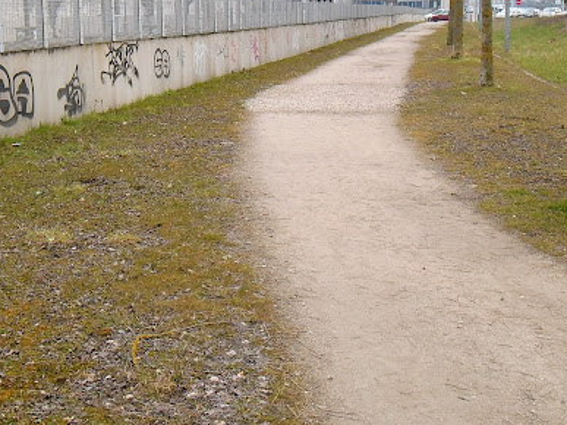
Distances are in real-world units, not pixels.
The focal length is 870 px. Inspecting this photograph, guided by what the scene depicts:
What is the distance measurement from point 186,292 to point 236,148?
262 inches

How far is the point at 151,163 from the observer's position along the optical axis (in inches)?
456

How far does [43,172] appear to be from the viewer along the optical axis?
10885 mm

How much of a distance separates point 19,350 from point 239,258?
2.36 m

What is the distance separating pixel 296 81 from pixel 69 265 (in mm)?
18479

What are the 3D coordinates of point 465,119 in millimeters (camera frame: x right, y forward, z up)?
(3219, 15666, 1660)

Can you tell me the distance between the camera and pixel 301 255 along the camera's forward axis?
24.0 ft

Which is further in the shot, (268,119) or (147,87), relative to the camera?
(147,87)

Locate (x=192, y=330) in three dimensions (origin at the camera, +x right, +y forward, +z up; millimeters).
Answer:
(-580, 5565, -749)

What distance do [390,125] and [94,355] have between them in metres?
10.7

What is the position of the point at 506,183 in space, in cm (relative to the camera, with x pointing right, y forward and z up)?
(252, 1007, 33)

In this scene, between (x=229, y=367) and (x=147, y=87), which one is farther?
(x=147, y=87)

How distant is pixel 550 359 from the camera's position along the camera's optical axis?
521 cm

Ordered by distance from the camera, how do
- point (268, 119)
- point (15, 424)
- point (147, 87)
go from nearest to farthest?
point (15, 424) → point (268, 119) → point (147, 87)

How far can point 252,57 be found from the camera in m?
30.9

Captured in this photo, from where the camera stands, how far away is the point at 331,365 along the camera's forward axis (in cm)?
509

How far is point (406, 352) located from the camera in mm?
5283

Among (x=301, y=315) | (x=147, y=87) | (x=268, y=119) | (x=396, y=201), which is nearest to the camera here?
(x=301, y=315)

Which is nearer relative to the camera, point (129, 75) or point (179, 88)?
point (129, 75)

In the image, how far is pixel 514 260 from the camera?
7.19 metres

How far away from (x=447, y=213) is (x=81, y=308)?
419 centimetres

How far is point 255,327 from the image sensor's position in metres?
5.65

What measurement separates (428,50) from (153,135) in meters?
28.9
